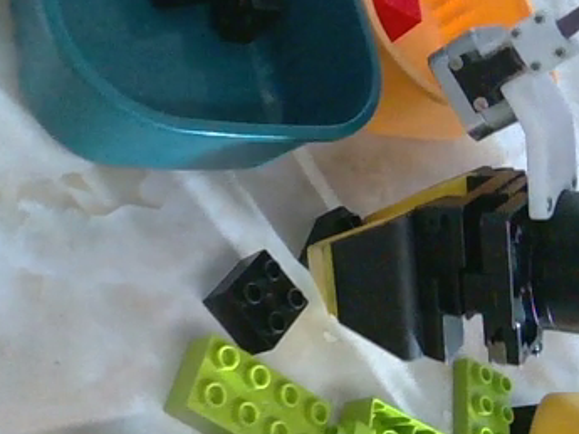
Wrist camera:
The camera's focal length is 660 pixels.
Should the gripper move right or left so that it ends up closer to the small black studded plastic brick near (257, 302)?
right

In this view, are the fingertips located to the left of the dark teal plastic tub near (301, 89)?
yes

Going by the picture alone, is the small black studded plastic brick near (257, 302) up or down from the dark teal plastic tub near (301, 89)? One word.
down

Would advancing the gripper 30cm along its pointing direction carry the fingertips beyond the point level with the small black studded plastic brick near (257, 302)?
yes

